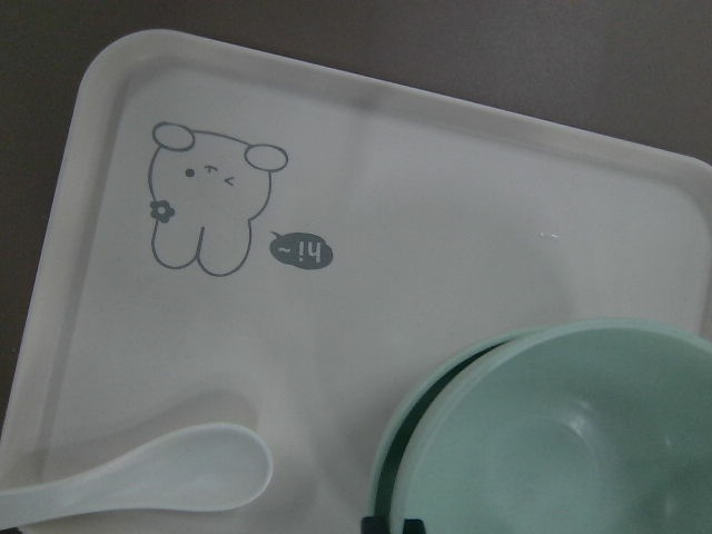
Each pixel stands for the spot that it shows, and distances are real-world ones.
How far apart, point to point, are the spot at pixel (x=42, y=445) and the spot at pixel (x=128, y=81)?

Around 16 cm, point to point.

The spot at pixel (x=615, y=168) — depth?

The camera is 25 cm from the spot at pixel (x=615, y=168).

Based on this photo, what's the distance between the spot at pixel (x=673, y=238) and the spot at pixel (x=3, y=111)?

Looks like 31 cm.

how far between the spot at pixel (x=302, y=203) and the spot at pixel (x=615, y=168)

Around 15 cm.

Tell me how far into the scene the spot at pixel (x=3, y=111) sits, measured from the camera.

Roughly 22 cm from the viewpoint.

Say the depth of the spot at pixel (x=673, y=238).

Somewhere near 25 cm.

